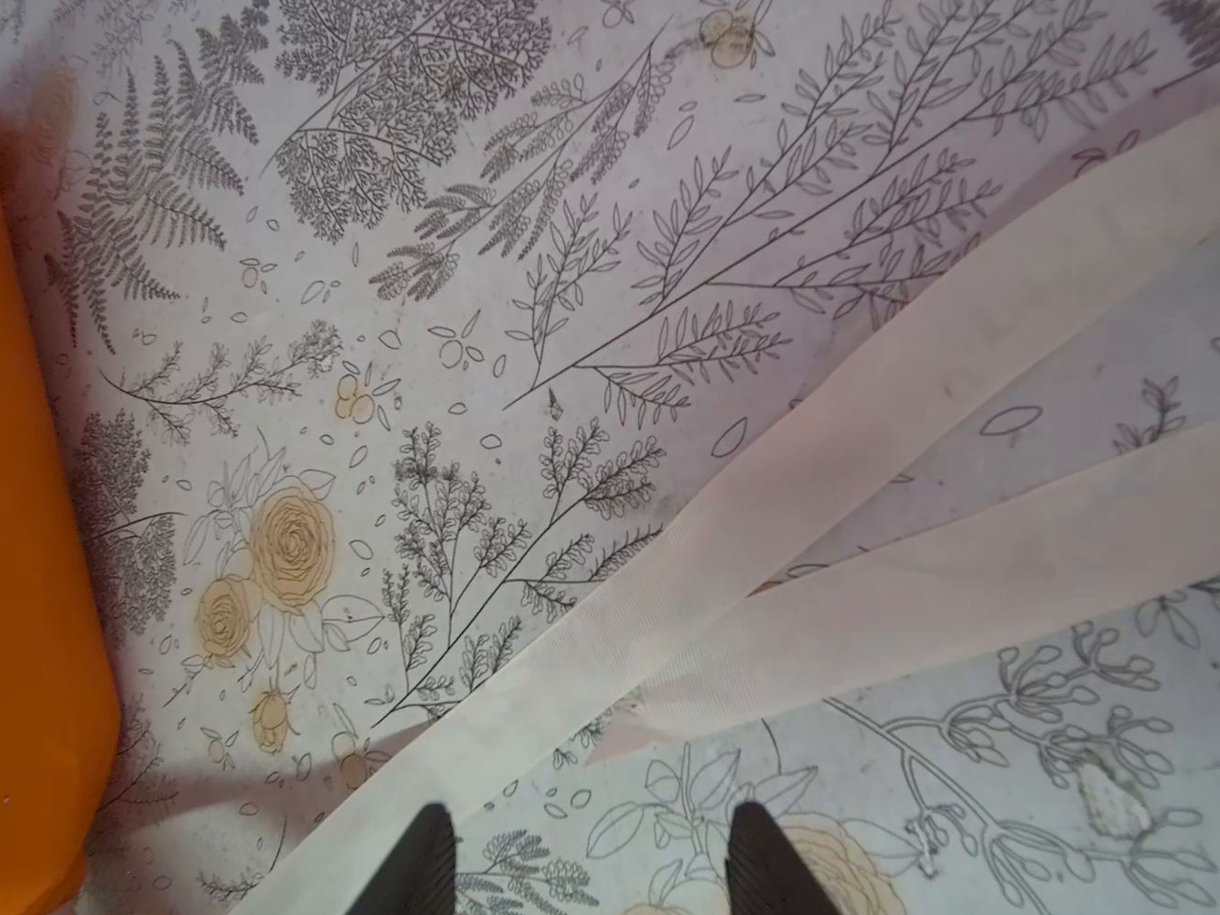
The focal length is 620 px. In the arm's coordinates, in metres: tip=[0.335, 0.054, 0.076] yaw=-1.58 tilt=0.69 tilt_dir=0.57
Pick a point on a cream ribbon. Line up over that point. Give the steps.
Cream ribbon: pixel (1113, 229)
Where the gripper would land: (692, 730)
Gap right in the picture ≈ 0.089 m
Gap up in the picture ≈ 0.101 m
Picture right, in the arm's axes = (cos(yaw), sin(yaw)) = (cos(-1.58), sin(-1.58)) = (-0.009, -1.000)
Picture up, in the arm's axes = (-sin(yaw), cos(yaw)) = (1.000, -0.009)
Move = gap right × picture right + gap up × picture up = 0.089 × (-0.009, -1.000) + 0.101 × (1.000, -0.009) = (0.100, -0.090) m
Goal = tip + move = (0.335, 0.054) + (0.100, -0.090) = (0.435, -0.036) m
Length of the move = √(0.100² + (-0.090)²) = 0.135 m
Lined up to begin with (within 0.02 m)? 0.135 ≥ 0.02, so no
